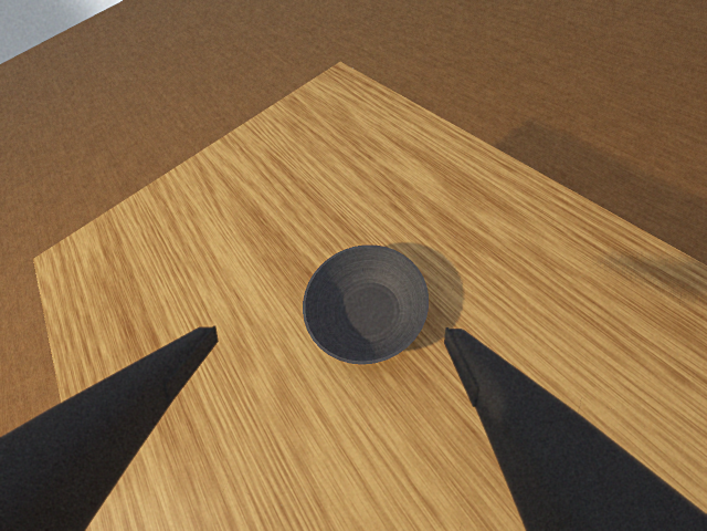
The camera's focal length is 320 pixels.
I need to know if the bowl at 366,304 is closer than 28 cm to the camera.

no

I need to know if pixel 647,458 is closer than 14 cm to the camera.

no

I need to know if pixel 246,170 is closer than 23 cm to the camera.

no

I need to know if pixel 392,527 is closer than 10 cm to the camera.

no

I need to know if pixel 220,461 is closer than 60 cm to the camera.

yes

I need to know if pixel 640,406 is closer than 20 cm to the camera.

no

